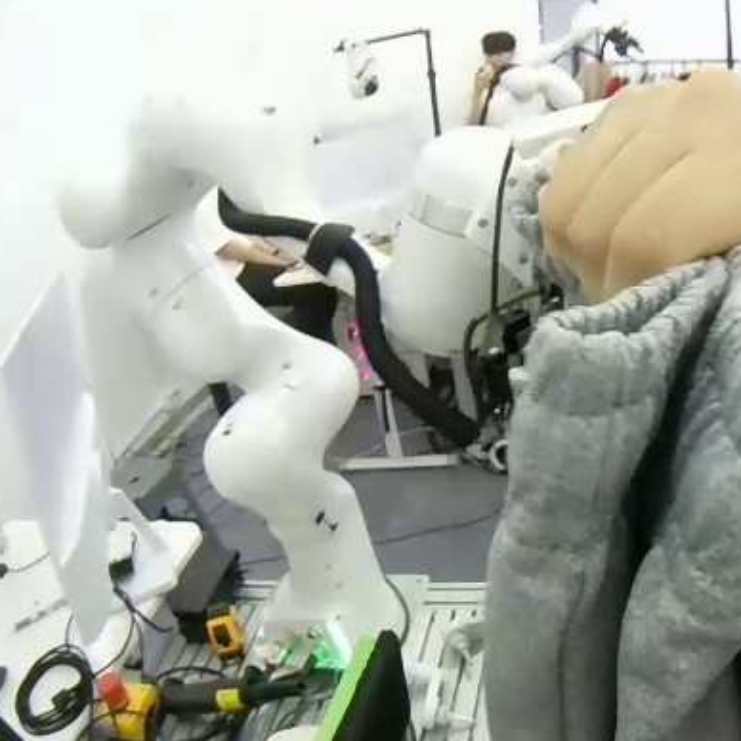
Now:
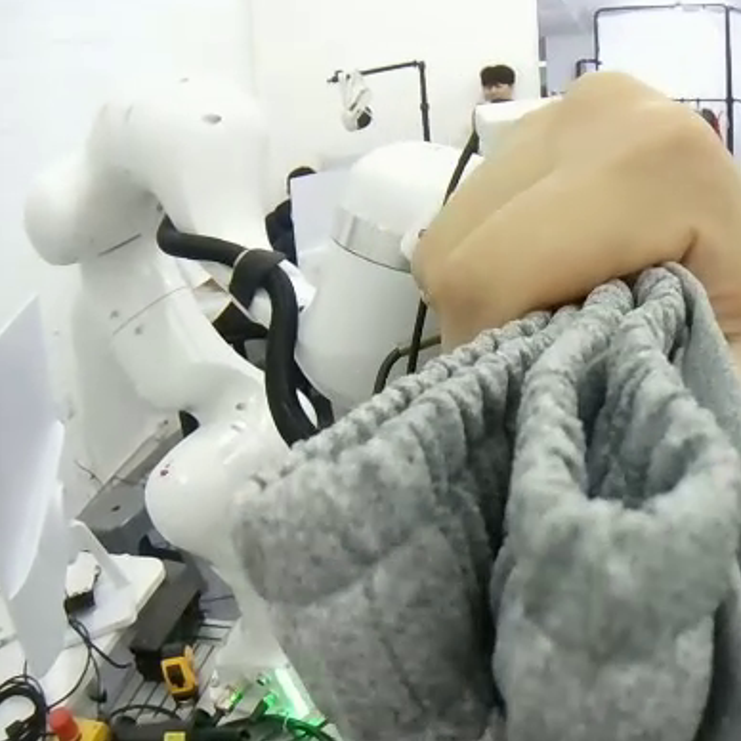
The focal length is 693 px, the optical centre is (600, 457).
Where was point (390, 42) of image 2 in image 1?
[391, 11]
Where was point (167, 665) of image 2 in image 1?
[212, 625]
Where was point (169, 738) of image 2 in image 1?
[221, 695]
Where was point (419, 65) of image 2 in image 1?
[424, 33]
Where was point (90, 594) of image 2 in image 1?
[129, 561]
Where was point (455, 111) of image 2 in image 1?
[459, 78]
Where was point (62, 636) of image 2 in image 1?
[108, 601]
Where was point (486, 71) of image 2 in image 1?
[487, 38]
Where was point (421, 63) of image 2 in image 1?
[426, 31]
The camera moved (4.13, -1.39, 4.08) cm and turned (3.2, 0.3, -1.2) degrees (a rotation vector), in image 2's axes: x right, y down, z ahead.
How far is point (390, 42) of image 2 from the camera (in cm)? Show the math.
Match in image 1: (391, 11)
Lens distortion: too large to triangulate
Depth by eye ≈ 336.2 cm
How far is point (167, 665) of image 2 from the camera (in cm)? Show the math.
Match in image 1: (212, 625)
Lens distortion: too large to triangulate
Depth by eye ≈ 77.9 cm
